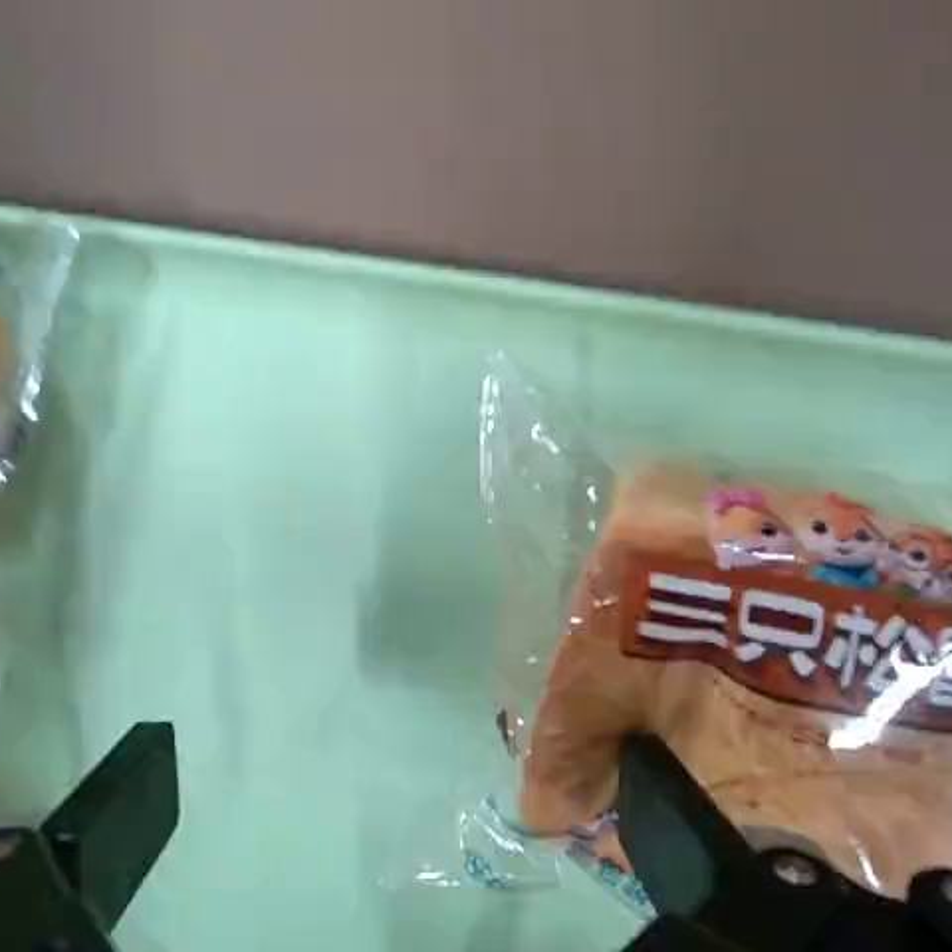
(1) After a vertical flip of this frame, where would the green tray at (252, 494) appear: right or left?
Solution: left
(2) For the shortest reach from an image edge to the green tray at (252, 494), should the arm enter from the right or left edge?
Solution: left
